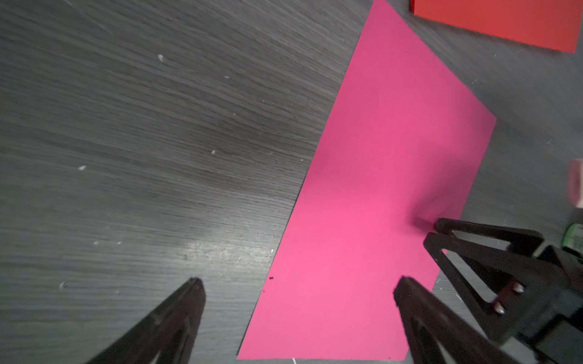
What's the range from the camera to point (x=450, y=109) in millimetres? 213
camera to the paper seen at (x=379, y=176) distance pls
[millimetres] 191
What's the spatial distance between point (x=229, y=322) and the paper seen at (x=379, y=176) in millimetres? 170
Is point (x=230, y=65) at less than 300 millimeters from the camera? Yes
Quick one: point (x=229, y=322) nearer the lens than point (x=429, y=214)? Yes
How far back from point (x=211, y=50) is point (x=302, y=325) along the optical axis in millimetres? 56
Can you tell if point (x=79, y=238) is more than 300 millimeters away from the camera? No
